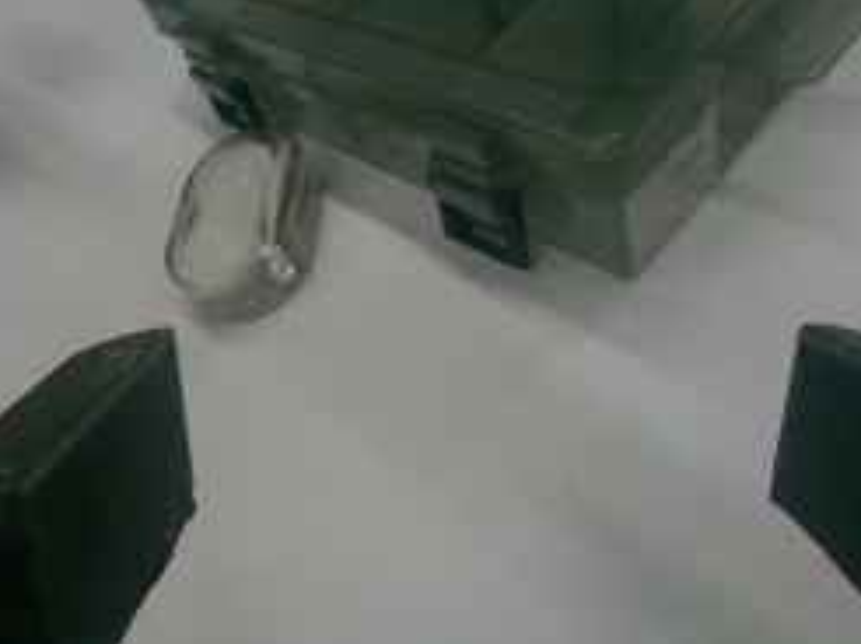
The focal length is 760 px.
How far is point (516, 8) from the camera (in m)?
0.237
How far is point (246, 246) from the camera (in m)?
0.216
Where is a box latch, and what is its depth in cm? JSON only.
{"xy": [470, 176], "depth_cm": 18.0}
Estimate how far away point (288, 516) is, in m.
0.186
